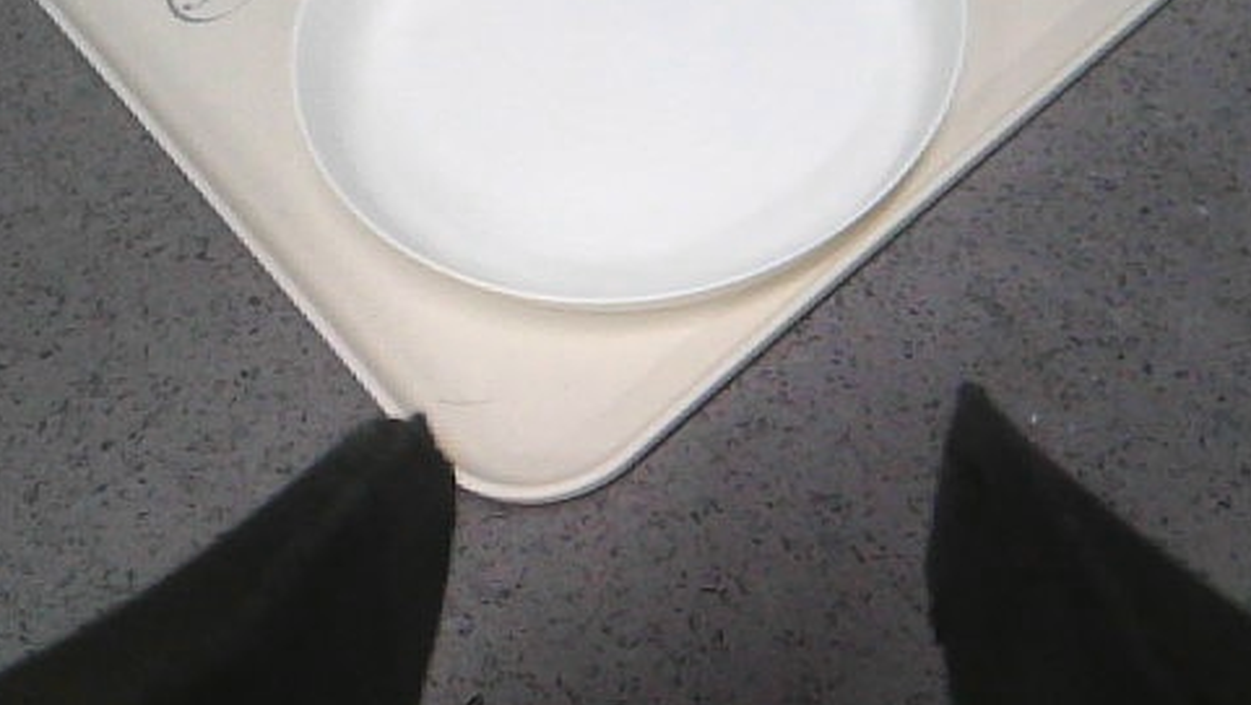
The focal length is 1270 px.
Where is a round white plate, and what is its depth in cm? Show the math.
Position in the image: (633, 40)
Endpoints: (295, 45), (961, 45)
Span in pixels = 961 - 295 = 666 px
Real span ≈ 18.2 cm
Distance = focal length * real span / span in pixels = 1270 * 18.2 / 666 = 34.7 cm
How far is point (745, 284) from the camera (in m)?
0.310
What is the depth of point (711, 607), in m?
0.282
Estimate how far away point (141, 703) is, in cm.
7.1
